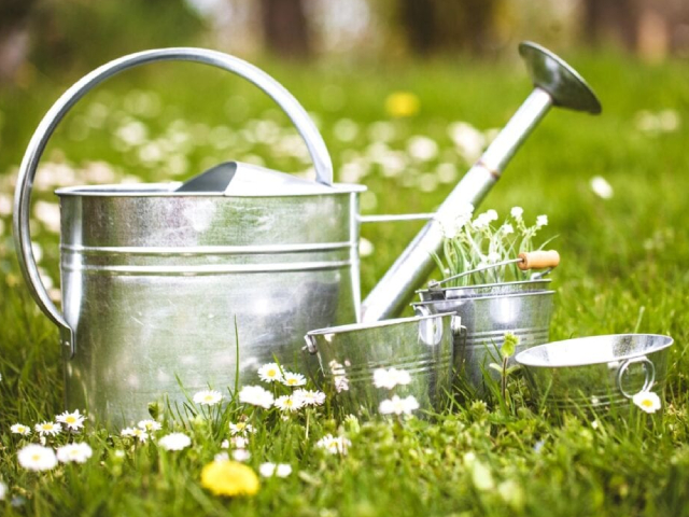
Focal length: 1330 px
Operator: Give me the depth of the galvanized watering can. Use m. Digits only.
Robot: 0.991
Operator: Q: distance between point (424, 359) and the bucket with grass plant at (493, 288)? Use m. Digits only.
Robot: 0.081
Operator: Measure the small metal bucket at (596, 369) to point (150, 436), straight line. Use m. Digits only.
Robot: 0.310
